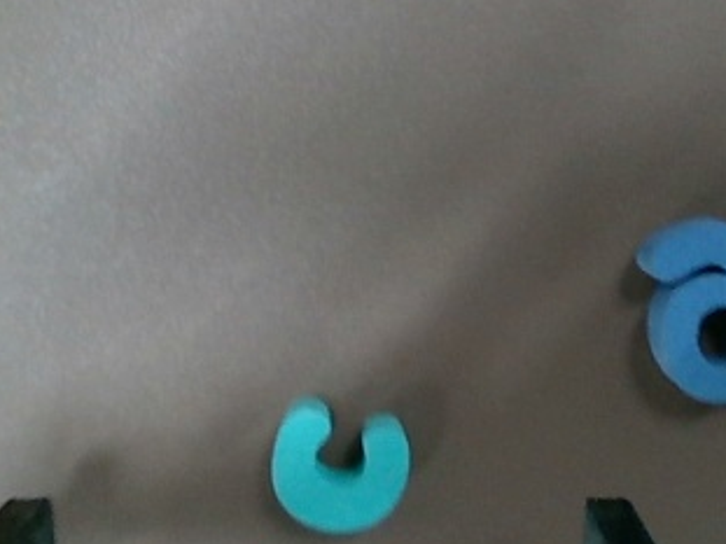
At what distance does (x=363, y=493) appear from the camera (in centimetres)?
17.1

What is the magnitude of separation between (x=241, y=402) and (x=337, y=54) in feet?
0.222

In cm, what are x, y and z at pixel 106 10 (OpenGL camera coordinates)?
(-4.7, 4.8, -16.2)

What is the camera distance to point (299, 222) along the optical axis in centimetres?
16.9

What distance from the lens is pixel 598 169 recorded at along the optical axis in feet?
0.556

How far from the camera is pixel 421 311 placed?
172 mm

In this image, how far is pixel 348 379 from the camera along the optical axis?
174 millimetres

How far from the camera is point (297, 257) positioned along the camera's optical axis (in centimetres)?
17.0

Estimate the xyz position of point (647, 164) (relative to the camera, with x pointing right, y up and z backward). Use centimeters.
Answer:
(5.4, 2.0, -17.0)

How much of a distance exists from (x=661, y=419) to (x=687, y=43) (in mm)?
72

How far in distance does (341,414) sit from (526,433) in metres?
0.036

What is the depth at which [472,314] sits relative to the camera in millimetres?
173

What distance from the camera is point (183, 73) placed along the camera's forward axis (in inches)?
6.47

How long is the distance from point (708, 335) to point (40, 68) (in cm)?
13.4

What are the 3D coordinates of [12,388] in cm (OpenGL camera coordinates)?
(-6.5, -2.1, -17.2)

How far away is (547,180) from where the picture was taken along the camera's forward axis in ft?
0.556

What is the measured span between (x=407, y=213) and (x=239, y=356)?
0.135 ft
